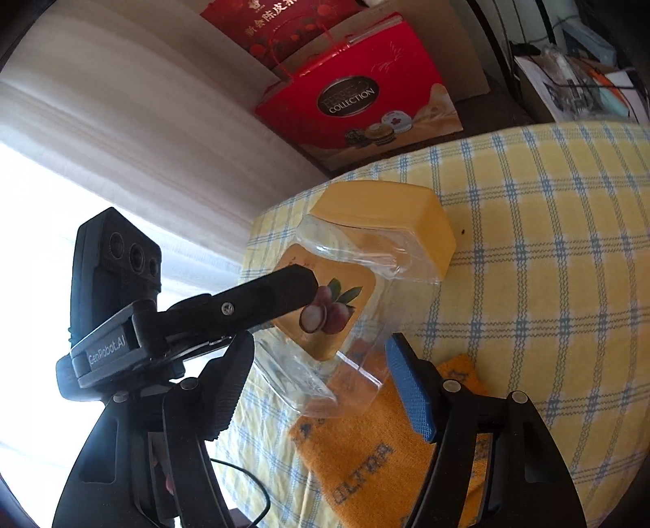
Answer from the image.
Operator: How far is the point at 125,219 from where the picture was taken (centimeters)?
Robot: Looking through the camera, the point at 125,219 is about 13.0cm away.
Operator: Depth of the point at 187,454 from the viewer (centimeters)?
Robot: Relative to the camera, the point at 187,454 sits at a depth of 4.8cm.
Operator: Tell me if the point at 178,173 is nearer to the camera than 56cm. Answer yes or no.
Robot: yes
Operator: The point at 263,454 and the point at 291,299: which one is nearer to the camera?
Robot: In the comparison between the point at 263,454 and the point at 291,299, the closer to the camera is the point at 291,299.
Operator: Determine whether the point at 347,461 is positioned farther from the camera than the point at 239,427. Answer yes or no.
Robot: no
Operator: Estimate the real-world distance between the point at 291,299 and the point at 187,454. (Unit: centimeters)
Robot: The 3D distance between the point at 291,299 and the point at 187,454 comes to 7.2cm.
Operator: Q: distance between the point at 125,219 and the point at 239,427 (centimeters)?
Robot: The 3D distance between the point at 125,219 and the point at 239,427 comes to 23.5cm.
